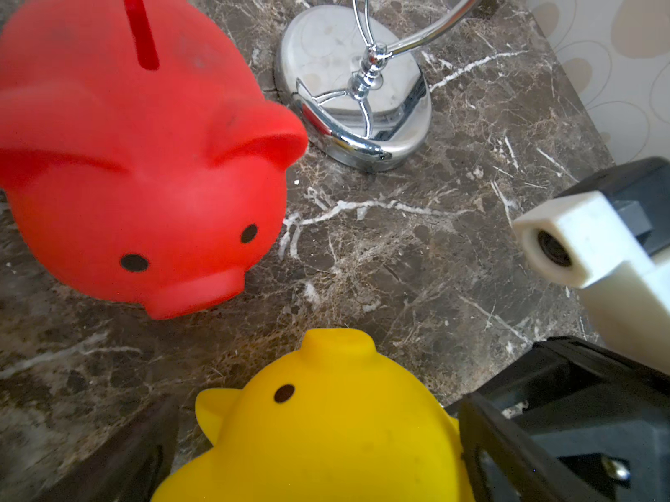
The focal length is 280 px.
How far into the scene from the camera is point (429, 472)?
3.19 inches

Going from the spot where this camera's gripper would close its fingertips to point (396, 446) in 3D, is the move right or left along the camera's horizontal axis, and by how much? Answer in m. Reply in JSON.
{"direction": "right", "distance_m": 0.024}

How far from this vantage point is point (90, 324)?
0.134 meters

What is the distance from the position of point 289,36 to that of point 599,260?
0.771ft

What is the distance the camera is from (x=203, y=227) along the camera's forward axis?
8.6 centimetres

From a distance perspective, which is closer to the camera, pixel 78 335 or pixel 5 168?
pixel 5 168

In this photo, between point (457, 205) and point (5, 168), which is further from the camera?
point (457, 205)

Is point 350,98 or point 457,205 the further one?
point 457,205

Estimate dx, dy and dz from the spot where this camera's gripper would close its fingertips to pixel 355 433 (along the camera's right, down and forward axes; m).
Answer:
(0.012, 0.000, -0.012)

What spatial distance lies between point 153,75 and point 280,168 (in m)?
0.045

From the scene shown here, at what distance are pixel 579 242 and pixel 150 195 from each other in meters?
0.151

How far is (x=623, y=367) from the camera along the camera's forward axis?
136mm

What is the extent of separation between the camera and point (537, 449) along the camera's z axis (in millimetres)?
74

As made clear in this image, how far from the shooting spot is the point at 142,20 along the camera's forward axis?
3.13 inches

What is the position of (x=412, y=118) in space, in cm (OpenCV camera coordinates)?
(6.6, -10.7, 24.7)

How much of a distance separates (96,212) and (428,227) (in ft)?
0.754

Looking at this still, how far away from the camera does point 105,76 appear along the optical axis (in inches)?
2.75

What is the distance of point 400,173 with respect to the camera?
254 mm

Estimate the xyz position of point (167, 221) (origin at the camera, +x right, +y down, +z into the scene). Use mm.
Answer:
(-49, -8, 79)

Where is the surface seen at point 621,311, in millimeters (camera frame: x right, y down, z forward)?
(123, 24, 130)

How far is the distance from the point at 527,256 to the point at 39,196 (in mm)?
187

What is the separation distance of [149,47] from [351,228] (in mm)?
158

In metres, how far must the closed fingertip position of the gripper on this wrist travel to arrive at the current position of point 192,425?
0.089

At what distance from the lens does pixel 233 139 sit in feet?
0.253

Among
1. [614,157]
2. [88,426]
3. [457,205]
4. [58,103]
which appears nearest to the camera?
[58,103]

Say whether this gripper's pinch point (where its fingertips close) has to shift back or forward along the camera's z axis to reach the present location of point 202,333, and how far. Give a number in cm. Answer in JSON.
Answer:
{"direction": "forward", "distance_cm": 5.9}

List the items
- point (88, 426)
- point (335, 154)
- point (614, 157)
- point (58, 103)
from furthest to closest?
point (614, 157), point (335, 154), point (88, 426), point (58, 103)
